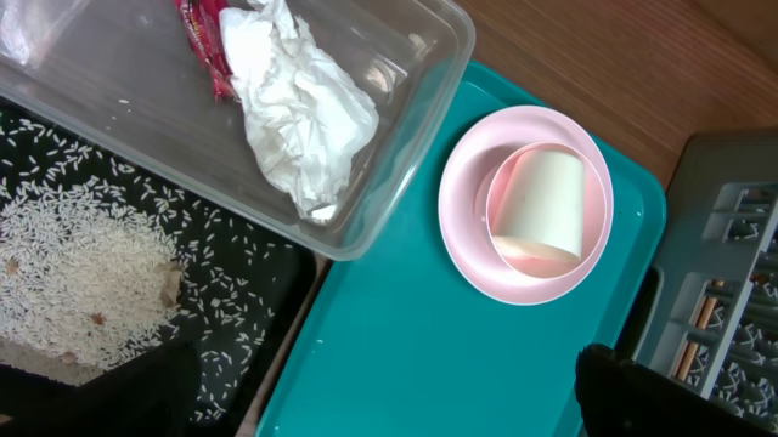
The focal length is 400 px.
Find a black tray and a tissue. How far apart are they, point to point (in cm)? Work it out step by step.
Black tray: at (280, 274), depth ~ 33.6 cm
Tissue: at (311, 115), depth ~ 30.0 cm
Offset in the image plane ~ 13.1 cm
Depth offset = 33.6 - 30.0 = 3.6 cm
Distance = sqrt(offset in the image plane**2 + depth offset**2) = sqrt(13.1**2 + 3.6**2) = 13.6 cm
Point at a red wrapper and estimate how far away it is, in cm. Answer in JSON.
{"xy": [214, 61], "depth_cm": 27.9}
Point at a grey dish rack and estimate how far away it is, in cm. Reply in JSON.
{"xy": [709, 340], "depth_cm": 34.7}
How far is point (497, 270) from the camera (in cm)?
38.3
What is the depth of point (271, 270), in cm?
33.4
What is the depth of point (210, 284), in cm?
32.2
